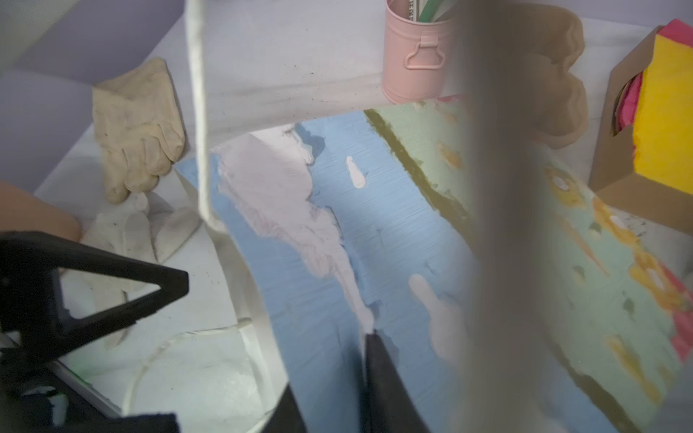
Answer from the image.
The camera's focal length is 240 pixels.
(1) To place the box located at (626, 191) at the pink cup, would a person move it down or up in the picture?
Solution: Up
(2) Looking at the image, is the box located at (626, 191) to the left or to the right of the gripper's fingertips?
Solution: Right
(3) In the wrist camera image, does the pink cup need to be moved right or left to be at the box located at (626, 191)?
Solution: Right
